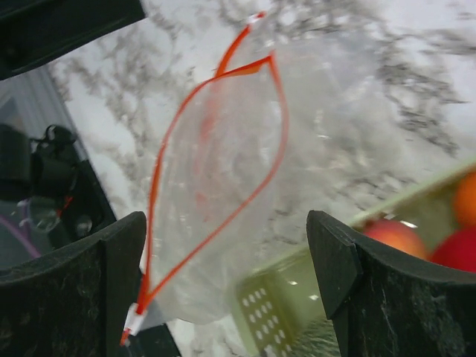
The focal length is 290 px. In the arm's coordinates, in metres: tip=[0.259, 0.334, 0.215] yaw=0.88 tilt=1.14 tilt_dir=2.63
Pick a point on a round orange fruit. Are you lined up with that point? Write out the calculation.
Round orange fruit: at (465, 197)
Going straight down, the gripper lands at: (294, 232)
Error right in the image ≈ 0.148 m
Error up in the image ≈ 0.021 m
Image right, in the arm's axes = (cos(yaw), sin(yaw)) = (cos(0.88), sin(0.88)) = (0.637, 0.771)
Image up, in the arm's axes = (-sin(yaw), cos(yaw)) = (-0.771, 0.637)
Move = error right × image right + error up × image up = 0.148 × (0.637, 0.771) + 0.021 × (-0.771, 0.637) = (0.078, 0.127) m
New position = tip + move = (0.259, 0.334) + (0.078, 0.127) = (0.337, 0.461) m
Length of the move = √(0.078² + 0.127²) = 0.149 m
Lined up (within 0.02 m)? 0.149 ≥ 0.02, so no
